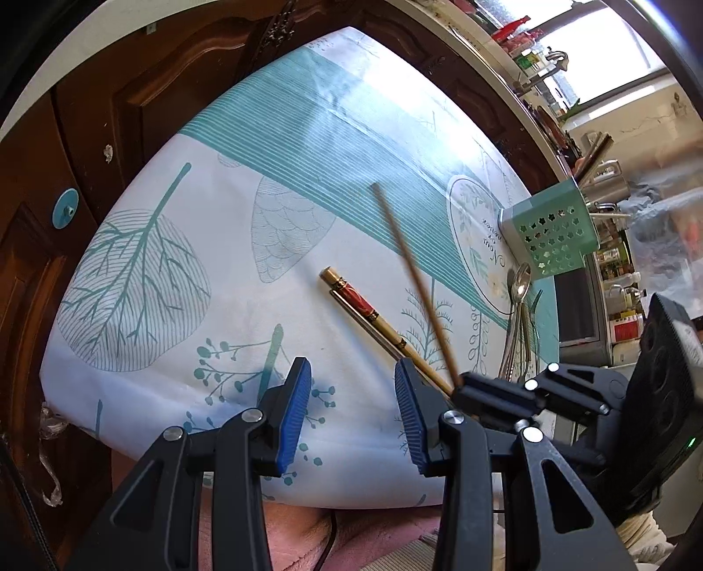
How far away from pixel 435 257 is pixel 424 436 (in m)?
0.194

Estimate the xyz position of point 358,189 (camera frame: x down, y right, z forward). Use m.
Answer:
(-0.088, 0.007, 0.207)

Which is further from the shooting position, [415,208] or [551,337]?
[551,337]

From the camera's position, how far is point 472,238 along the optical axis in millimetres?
292

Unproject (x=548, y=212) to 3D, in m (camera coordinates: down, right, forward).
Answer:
(-0.119, 0.277, 0.288)

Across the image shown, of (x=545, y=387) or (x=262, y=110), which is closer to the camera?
(x=545, y=387)

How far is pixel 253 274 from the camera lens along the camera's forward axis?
0.146 metres

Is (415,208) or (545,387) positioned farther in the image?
(415,208)

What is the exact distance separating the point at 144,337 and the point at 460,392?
0.176m

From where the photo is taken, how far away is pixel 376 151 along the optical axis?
233mm

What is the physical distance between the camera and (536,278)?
371 millimetres

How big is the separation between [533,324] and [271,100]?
17.62 inches

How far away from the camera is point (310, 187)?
18.1cm

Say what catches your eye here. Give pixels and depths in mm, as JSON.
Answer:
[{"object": "leaf-print tablecloth", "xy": [145, 272], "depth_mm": 112}, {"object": "red-banded chopstick", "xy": [373, 314], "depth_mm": 177}, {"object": "green perforated holder", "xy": [554, 236], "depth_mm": 301}, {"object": "spoon", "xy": [521, 281], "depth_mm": 318}]

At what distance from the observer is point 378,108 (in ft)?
0.852

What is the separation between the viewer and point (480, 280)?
0.279 meters

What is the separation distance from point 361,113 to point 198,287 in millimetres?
240

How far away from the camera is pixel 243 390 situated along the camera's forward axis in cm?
12.9
